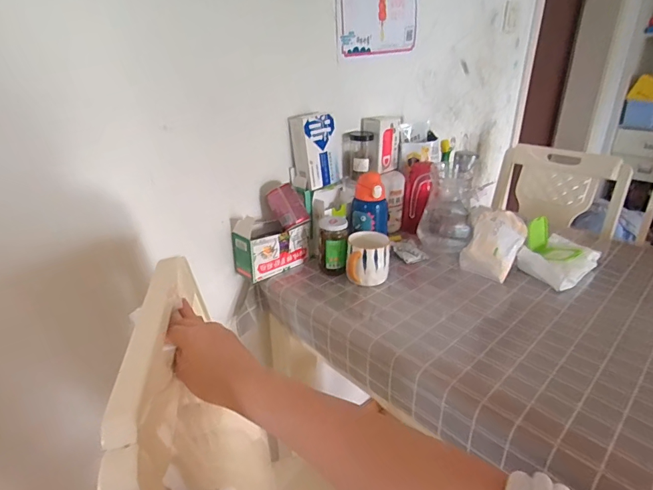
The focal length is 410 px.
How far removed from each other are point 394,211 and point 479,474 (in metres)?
0.843

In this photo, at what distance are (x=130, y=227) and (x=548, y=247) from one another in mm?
904

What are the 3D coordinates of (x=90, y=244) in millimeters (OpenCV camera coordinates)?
(-403, -1, 702)

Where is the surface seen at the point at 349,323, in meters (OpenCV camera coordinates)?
(0.042, 0.142, 0.733)

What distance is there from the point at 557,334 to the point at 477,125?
40.34 inches

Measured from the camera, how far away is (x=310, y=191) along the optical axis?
35.66 inches

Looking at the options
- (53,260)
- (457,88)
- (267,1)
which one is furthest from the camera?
(457,88)

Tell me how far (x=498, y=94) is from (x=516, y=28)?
0.236 meters

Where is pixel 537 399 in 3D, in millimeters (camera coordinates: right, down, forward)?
(293, 213, 557)

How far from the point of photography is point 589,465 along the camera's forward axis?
46.8cm

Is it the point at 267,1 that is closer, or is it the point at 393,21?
the point at 267,1

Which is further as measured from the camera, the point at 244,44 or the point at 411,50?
the point at 411,50

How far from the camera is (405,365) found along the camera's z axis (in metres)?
0.634

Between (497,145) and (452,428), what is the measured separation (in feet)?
4.692

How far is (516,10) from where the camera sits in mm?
1485

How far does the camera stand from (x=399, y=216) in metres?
1.092

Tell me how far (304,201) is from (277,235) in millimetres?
108

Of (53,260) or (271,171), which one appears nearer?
(53,260)

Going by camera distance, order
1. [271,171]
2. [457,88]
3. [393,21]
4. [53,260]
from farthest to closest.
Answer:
[457,88] > [393,21] > [271,171] > [53,260]

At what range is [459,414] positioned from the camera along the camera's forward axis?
0.574 metres

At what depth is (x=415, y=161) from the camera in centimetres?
110.9

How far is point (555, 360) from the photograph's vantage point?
635mm

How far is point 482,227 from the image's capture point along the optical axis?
85.7cm
